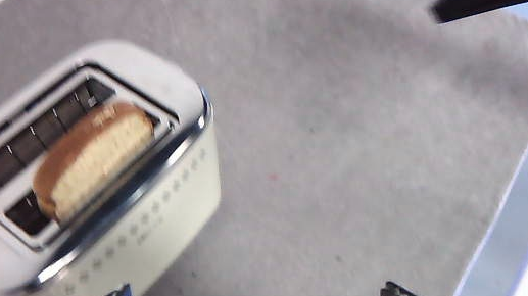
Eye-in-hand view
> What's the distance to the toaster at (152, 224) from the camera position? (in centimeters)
Maybe 41.4 cm.
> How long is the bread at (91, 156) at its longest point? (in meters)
Somewhere around 0.101 m.
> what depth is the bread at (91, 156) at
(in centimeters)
It's roughly 33.0 cm from the lens.
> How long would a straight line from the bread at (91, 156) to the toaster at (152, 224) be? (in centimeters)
About 10.1 cm, straight-line.
